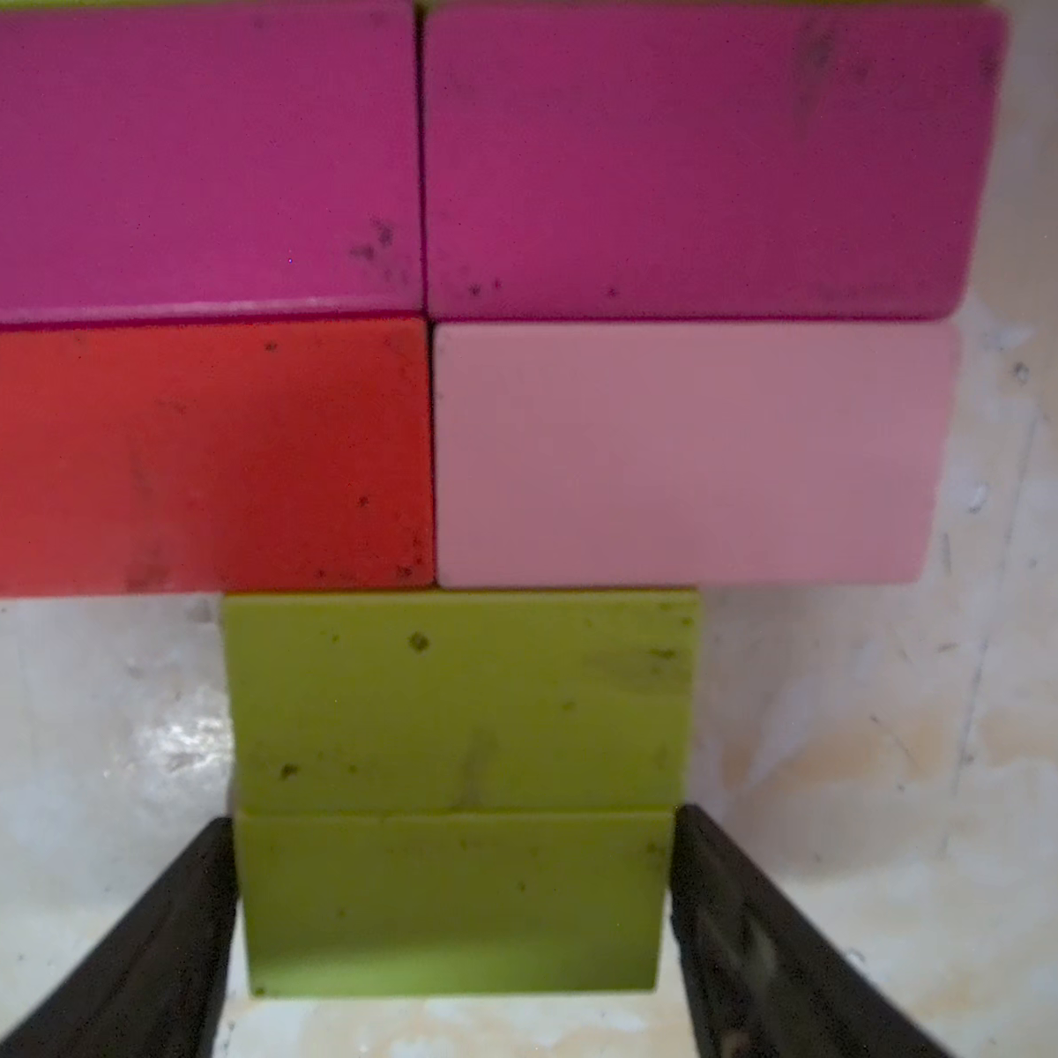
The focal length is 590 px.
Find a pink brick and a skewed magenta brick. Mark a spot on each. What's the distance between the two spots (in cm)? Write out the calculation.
Pink brick: at (648, 453), depth: about 7.1 cm
Skewed magenta brick: at (696, 160), depth: about 6.3 cm
Difference across the image: about 2.9 cm
Depth difference = 7.1 - 6.3 = 0.8 cm
Straight-line distance = sqrt(difference across the image^2 + depth difference^2) = sqrt(2.9^2 + 0.8^2) = 3.0 cm
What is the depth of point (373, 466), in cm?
7.0
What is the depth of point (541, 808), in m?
0.082
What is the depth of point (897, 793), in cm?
9.9
